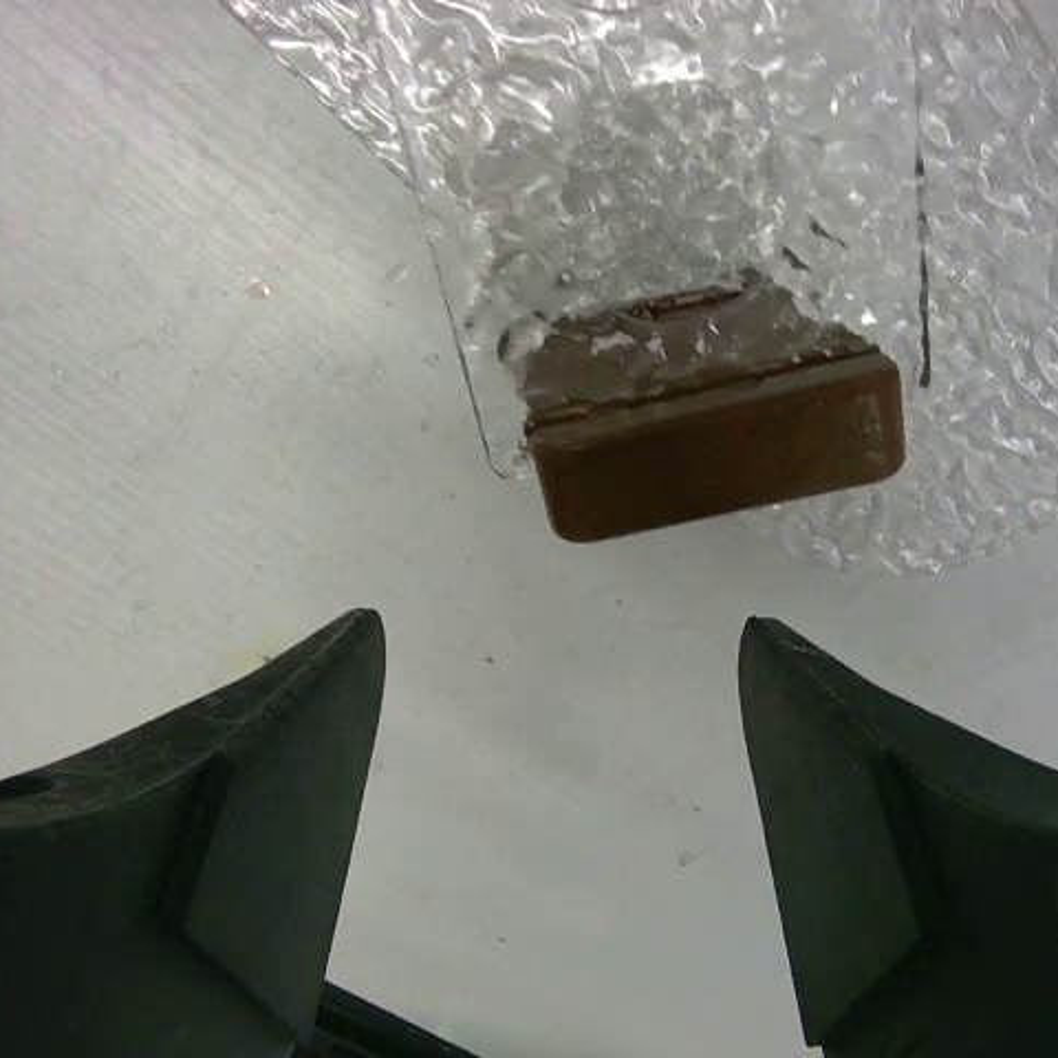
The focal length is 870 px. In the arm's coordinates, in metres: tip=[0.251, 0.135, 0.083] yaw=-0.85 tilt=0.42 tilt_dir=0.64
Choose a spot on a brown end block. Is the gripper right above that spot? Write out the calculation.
Brown end block: at (724, 450)
Spot straight below the gripper: (550, 460)
Error right in the picture ≈ 0.025 m
Error up in the picture ≈ 0.034 m
Picture right, in the arm's axes = (cos(yaw), sin(yaw)) = (cos(-0.85), sin(-0.85)) = (0.660, -0.751)
Picture up, in the arm's axes = (-sin(yaw), cos(yaw)) = (0.751, 0.660)
Move = error right * picture right + error up * picture up = 0.025 * (0.660, -0.751) + 0.034 * (0.751, 0.660) = (0.042, 0.004) m
Target = tip + move = (0.251, 0.135) + (0.042, 0.004) = (0.293, 0.139) m
Distance to move = sqrt(0.042^2 + 0.004^2) = 0.042 m
Lined up (within 0.02 m)? 0.042 >= 0.02, so no
